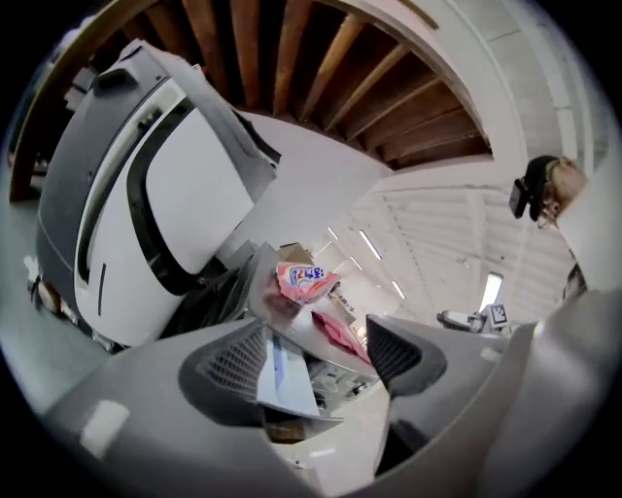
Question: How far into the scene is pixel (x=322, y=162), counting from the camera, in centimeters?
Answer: 147.0 centimeters.

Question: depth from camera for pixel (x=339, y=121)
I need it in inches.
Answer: 47.8 inches.

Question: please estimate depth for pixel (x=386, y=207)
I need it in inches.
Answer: 99.2 inches.

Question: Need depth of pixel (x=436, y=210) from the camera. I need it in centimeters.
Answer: 163.9 centimeters.

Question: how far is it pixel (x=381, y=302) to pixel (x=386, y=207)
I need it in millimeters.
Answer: 4799 millimeters.

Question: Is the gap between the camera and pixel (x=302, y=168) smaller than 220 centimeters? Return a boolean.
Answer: True

